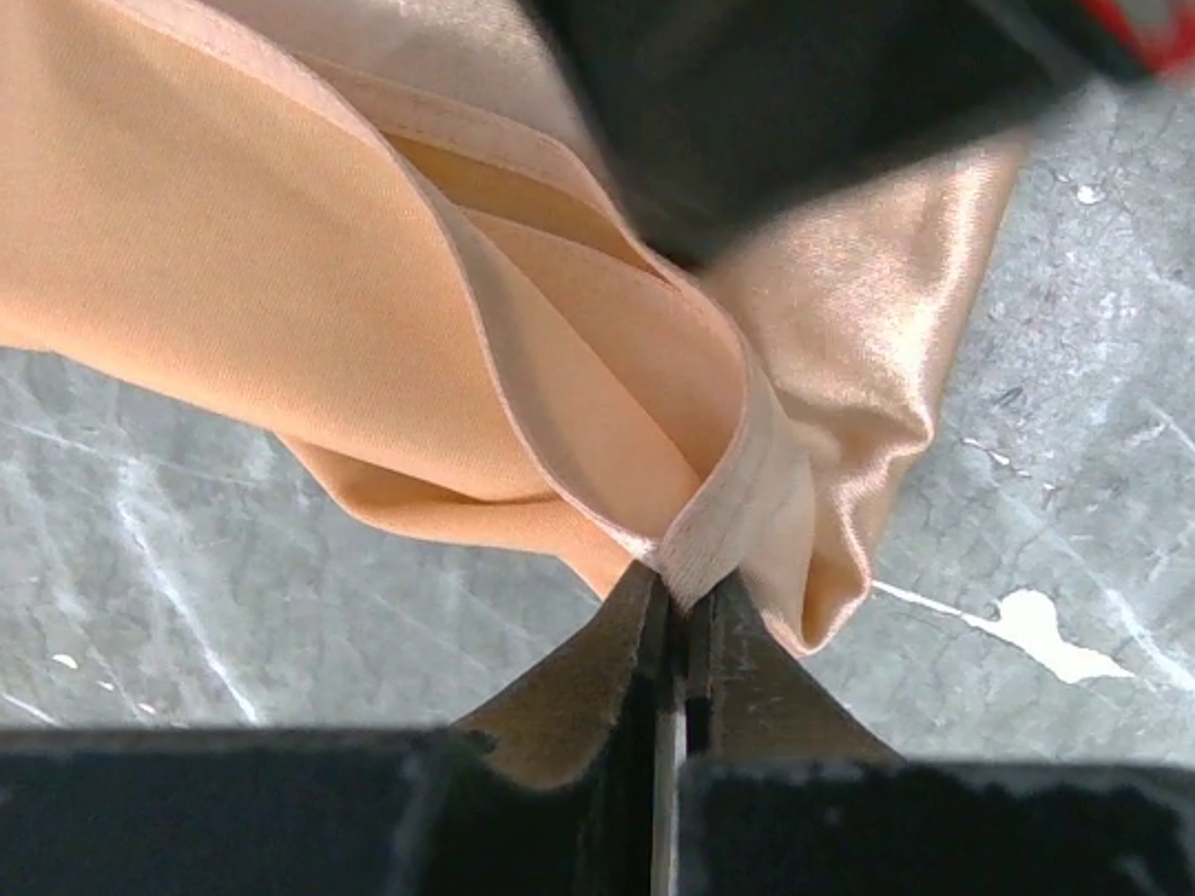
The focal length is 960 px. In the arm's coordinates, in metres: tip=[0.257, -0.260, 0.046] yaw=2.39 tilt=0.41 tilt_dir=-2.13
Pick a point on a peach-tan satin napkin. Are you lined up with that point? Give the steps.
Peach-tan satin napkin: pixel (198, 160)
Where the gripper would land: (717, 459)
Gap right in the image ≈ -0.081 m
Gap up in the image ≈ 0.056 m
Image right, in the arm's axes = (cos(yaw), sin(yaw)) = (cos(2.39), sin(2.39)) = (-0.731, 0.683)
Image up, in the arm's axes = (-sin(yaw), cos(yaw)) = (-0.683, -0.731)
Move = gap right × image right + gap up × image up = -0.081 × (-0.731, 0.683) + 0.056 × (-0.683, -0.731) = (0.021, -0.096) m
Target = tip + move = (0.257, -0.260) + (0.021, -0.096) = (0.278, -0.356) m
Distance to move = √(0.021² + (-0.096)²) = 0.098 m
Lined up (within 0.02 m)? 0.098 ≥ 0.02, so no
